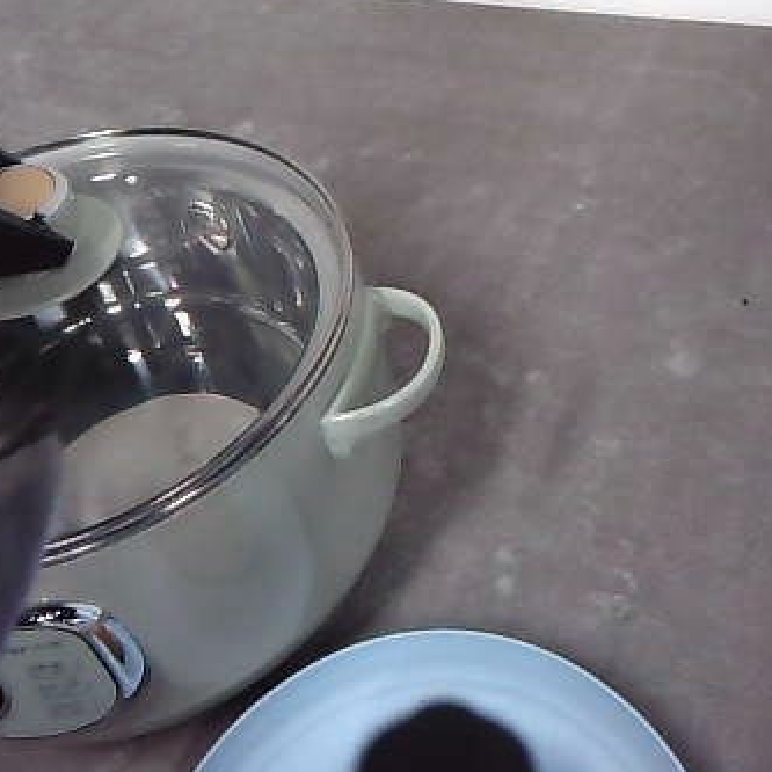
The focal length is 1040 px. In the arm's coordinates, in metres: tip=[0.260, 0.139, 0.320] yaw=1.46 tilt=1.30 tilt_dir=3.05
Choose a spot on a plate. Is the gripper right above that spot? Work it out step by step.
Plate: pixel (300, 740)
Spot straight below the gripper: below the image
Error right in the image ≈ -0.071 m
Error up in the image ≈ 0.116 m
Image right, in the arm's axes = (cos(yaw), sin(yaw)) = (cos(1.46), sin(1.46)) = (0.111, 0.994)
Image up, in the arm's axes = (-sin(yaw), cos(yaw)) = (-0.994, 0.111)
Move = error right × image right + error up × image up = -0.071 × (0.111, 0.994) + 0.116 × (-0.994, 0.111) = (-0.123, -0.058) m
New position = tip + move = (0.260, 0.139) + (-0.123, -0.058) = (0.137, 0.081) m
Length of the move = √((-0.123)² + (-0.058)²) = 0.136 m
Lined up (within 0.02 m)? 0.136 ≥ 0.02, so no
